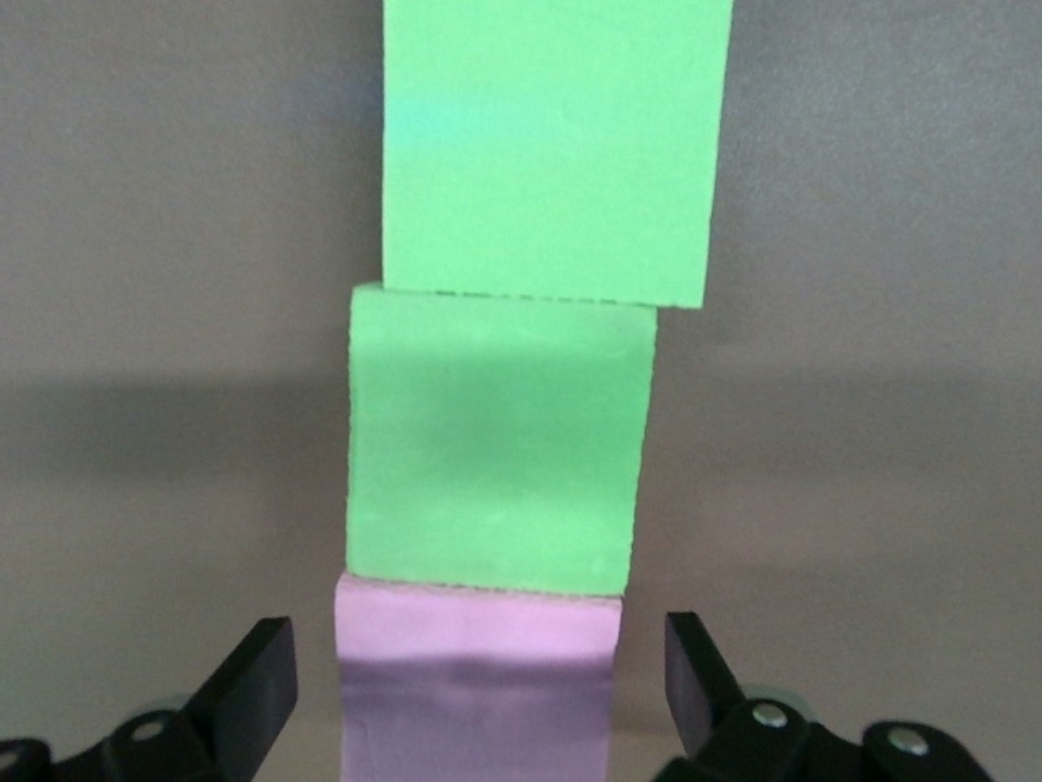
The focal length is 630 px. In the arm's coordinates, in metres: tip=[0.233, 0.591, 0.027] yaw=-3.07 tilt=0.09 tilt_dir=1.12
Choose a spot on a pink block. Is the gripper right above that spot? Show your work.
Pink block: pixel (476, 686)
Where the gripper would land: (483, 623)
Gap right in the image ~ 0.000 m
Gap up in the image ~ -0.004 m
Image right, in the arm's axes = (cos(yaw), sin(yaw)) = (cos(-3.07), sin(-3.07)) = (-0.997, -0.072)
Image up, in the arm's axes = (-sin(yaw), cos(yaw)) = (0.072, -0.997)
Move = gap right * image right + gap up * image up = 0.000 * (-0.997, -0.072) + (-0.004) * (0.072, -0.997) = (0.000, 0.004) m
New position = tip + move = (0.233, 0.591) + (0.000, 0.004) = (0.233, 0.595) m
Length of the move = sqrt(0.000**2 + 0.004**2) = 0.004 m
Lined up (within 0.02 m)? 0.004 < 0.02, so yes
